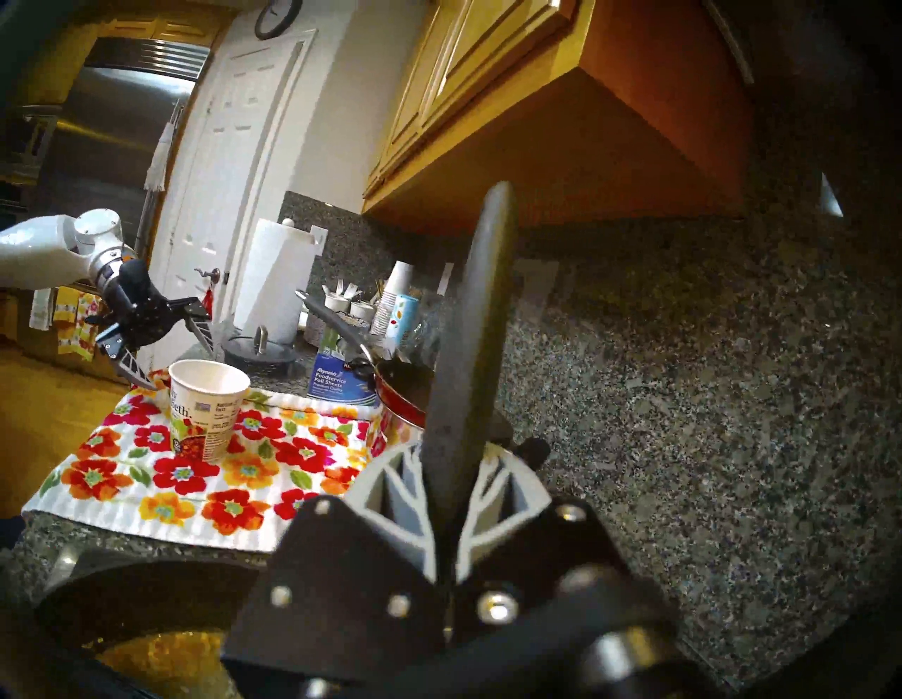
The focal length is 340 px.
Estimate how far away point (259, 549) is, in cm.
26.9
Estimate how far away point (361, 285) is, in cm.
152.1
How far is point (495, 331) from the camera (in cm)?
9.2
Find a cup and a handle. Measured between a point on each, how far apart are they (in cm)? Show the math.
Cup: pixel (208, 391), depth ≈ 32.7 cm
Handle: pixel (314, 304), depth ≈ 52.5 cm
Difference in the image plane ≈ 11.8 cm
Depth difference = 52.5 - 32.7 = 19.8 cm
Distance = √(difference in the image plane² + depth difference²) = √(11.8² + 19.8²) = 23.0 cm
